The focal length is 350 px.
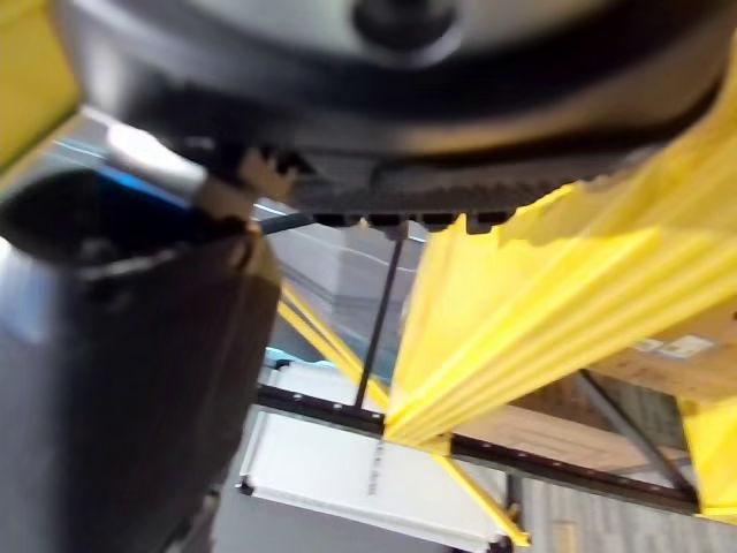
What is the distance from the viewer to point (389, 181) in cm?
6.2

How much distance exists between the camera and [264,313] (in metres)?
0.070

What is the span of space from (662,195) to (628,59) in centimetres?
7.8

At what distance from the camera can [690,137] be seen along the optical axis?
0.094 meters

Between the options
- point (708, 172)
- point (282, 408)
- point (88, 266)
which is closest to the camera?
point (88, 266)

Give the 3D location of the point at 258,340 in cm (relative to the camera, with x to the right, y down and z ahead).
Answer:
(-2.4, 1.1, 7.1)

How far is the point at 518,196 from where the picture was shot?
0.067 meters

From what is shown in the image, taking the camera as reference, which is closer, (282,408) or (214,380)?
(214,380)

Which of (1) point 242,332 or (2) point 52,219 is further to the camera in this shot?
(1) point 242,332

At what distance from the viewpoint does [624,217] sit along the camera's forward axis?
11.2cm

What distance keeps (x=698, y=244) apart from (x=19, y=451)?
0.453 feet

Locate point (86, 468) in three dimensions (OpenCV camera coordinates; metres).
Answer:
(-0.039, 0.025, 0.046)

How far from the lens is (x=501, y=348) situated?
168 millimetres

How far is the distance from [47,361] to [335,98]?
0.049 meters

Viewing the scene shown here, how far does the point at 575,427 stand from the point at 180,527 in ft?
2.427

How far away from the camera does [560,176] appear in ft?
0.192

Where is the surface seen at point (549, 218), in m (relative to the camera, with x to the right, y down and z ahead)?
(0.080, -0.031, 0.160)

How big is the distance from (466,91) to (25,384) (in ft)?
0.221

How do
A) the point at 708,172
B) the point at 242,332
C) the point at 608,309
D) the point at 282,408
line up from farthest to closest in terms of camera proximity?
the point at 282,408, the point at 608,309, the point at 708,172, the point at 242,332

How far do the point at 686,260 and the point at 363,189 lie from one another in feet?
0.282

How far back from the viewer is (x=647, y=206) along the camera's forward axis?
0.104 m

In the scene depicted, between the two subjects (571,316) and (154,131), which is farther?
(571,316)

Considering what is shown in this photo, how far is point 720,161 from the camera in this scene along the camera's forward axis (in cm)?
8.5
